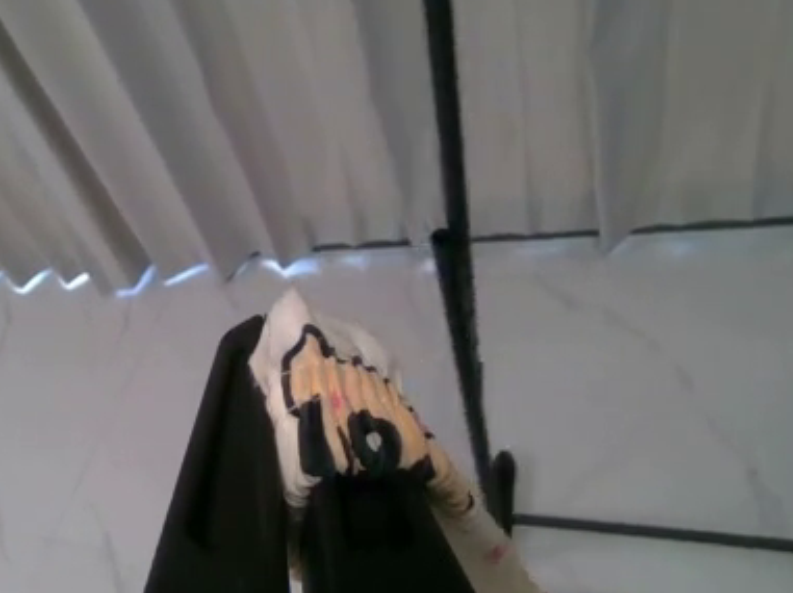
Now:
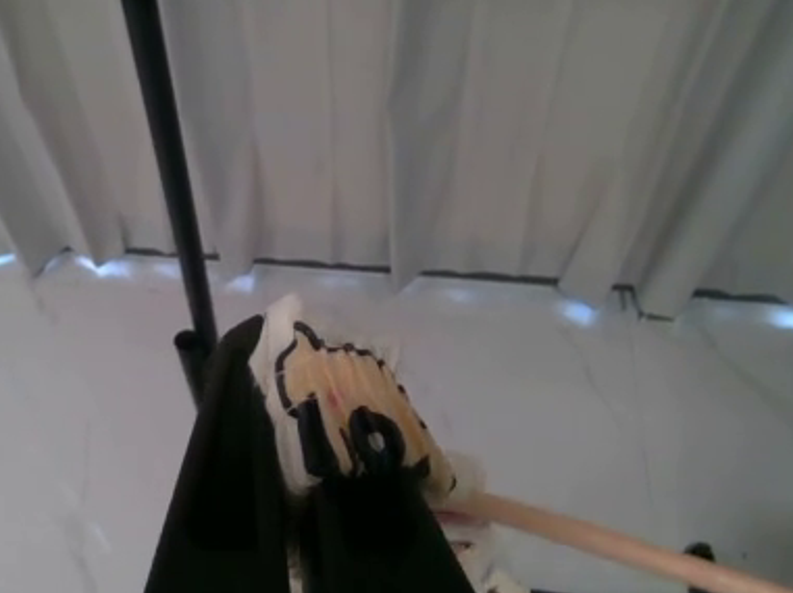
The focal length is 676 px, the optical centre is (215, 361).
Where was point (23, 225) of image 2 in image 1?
[217, 234]
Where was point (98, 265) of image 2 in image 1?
[285, 266]
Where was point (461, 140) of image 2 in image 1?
[670, 78]
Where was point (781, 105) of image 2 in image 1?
out of view
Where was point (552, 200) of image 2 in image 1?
[790, 127]
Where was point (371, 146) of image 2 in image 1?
[567, 101]
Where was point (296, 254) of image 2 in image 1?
[488, 231]
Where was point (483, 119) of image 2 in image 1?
[697, 50]
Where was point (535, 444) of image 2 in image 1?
out of view
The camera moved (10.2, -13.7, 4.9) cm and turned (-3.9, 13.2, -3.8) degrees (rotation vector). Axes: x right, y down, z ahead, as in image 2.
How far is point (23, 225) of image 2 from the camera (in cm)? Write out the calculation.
Same point in image 1: (217, 234)
Lens distortion: small
Without the rotation = (217, 234) rotated by (3.9, -13.2, 3.8) degrees = (68, 177)
Shift in y = 177 - 225 = -48 px
Pixels from centre = 177 - 361 = -184 px
Depth = (focal length · move down - pixels from centre · move ahead) / shift = (676 · (-13.7) - (-184) · 4.9) / (-48) = (-9261.2 - (-901.6)) / (-48) = -8359.6 / (-48) = 174.2 cm
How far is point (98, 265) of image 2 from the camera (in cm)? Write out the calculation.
Same point in image 1: (285, 266)
Lens distortion: small
Without the rotation = (285, 266) rotated by (3.9, -13.2, 3.8) degrees = (136, 218)
Shift in y = 218 - 265 = -47 px
Pixels from centre = 218 - 361 = -143 px
Depth = (focal length · move down - pixels from centre · move ahead) / shift = (676 · (-13.7) - (-143) · 4.9) / (-47) = (-9261.2 - (-700.7)) / (-47) = -8560.5 / (-47) = 182.1 cm
